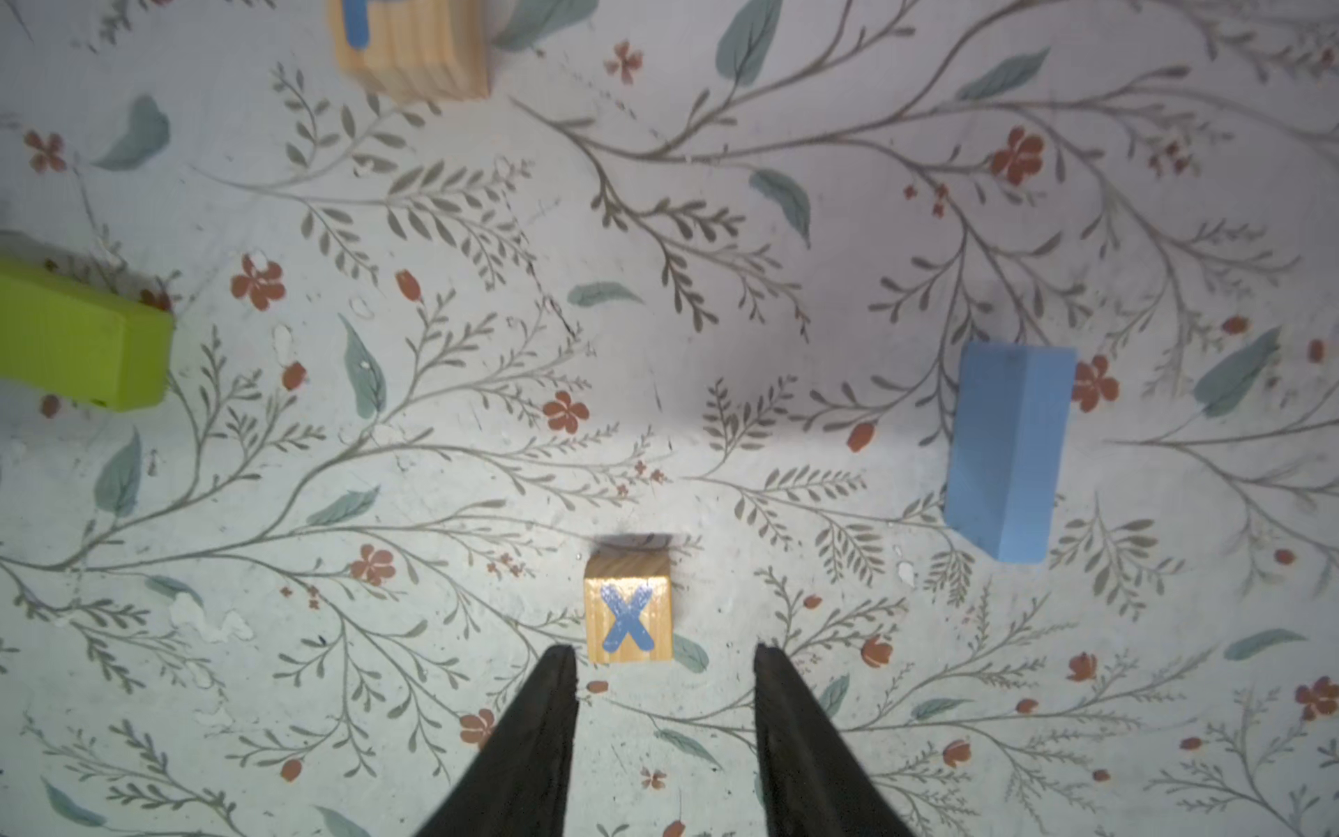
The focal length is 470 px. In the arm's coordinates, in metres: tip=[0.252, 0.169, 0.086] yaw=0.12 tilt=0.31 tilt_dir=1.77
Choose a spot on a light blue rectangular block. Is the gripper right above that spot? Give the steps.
Light blue rectangular block: pixel (1015, 381)
Spot straight below the gripper: (664, 523)
Offset right in the image ~ 0.101 m
Offset up in the image ~ 0.049 m
Image right, in the arm's axes = (cos(yaw), sin(yaw)) = (cos(0.12), sin(0.12)) = (0.993, 0.120)
Image up, in the arm's axes = (-sin(yaw), cos(yaw)) = (-0.120, 0.993)
Move = offset right * image right + offset up * image up = 0.101 * (0.993, 0.120) + 0.049 * (-0.120, 0.993) = (0.094, 0.061) m
New position = tip + move = (0.252, 0.169) + (0.094, 0.061) = (0.346, 0.230) m
Length of the move = sqrt(0.094**2 + 0.061**2) = 0.112 m
Lined up (within 0.02 m)? 0.112 >= 0.02, so no
